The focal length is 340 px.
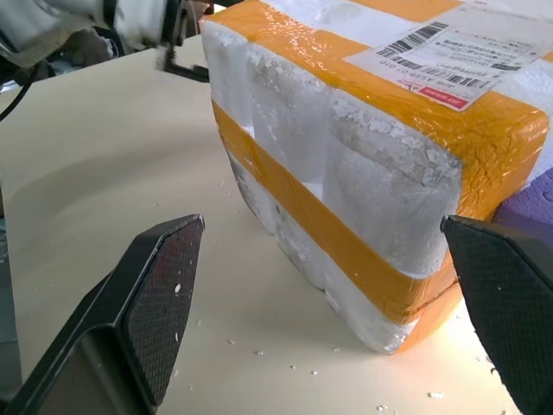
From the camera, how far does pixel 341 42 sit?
17.1 cm

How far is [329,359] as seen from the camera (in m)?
0.261

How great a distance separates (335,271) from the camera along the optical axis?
0.236 metres

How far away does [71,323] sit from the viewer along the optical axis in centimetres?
5.8

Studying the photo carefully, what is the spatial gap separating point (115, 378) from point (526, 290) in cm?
8.0

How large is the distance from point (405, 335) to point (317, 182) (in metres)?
0.118

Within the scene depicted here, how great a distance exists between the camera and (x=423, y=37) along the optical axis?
0.161m

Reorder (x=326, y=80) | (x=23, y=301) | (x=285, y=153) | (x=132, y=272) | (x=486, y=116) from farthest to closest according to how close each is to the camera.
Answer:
(x=23, y=301) > (x=285, y=153) > (x=326, y=80) > (x=486, y=116) > (x=132, y=272)

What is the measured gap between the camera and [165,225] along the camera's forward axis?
0.283ft

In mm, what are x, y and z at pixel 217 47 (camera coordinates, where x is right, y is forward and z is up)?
(-36, 219, 104)

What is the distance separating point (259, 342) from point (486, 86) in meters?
0.233

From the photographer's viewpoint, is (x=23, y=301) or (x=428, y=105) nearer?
(x=428, y=105)

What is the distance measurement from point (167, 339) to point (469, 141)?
0.340ft

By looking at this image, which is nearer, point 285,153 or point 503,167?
point 503,167

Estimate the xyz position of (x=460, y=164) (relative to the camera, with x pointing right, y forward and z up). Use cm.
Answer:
(5.8, 10.6, 1.4)

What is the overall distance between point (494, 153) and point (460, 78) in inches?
1.58

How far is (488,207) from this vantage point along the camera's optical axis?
0.134 metres

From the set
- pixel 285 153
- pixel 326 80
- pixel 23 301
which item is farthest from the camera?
pixel 23 301

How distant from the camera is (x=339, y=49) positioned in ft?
0.543

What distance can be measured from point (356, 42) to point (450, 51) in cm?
4.4

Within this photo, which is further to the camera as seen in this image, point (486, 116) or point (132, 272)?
point (486, 116)

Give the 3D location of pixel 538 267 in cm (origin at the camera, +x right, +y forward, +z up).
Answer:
(5.1, 6.5, -1.2)

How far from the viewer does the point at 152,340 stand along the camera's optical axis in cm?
6.6
